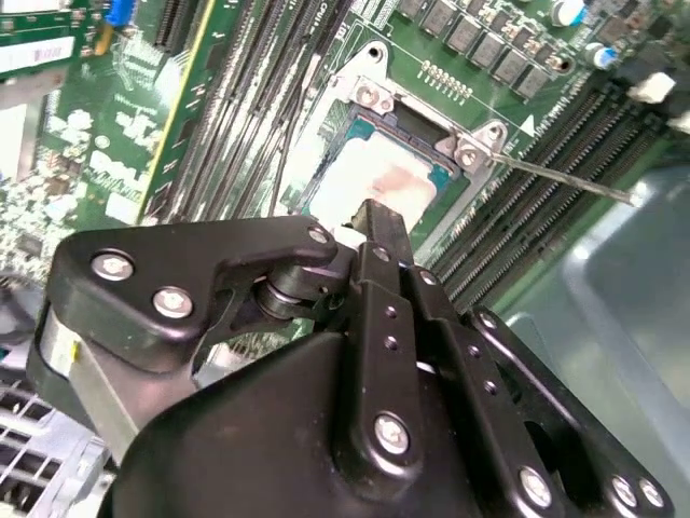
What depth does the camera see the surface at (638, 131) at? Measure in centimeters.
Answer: Looks like 16.3 centimeters.
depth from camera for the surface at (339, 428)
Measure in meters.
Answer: That's 0.067 meters.
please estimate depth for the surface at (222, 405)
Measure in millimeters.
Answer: Depth: 63 millimeters.
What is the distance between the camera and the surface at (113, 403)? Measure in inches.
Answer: 2.6 inches, roughly.
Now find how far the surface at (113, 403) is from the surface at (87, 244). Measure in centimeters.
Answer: Approximately 2.7 centimeters.
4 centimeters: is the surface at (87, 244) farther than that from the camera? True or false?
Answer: True.
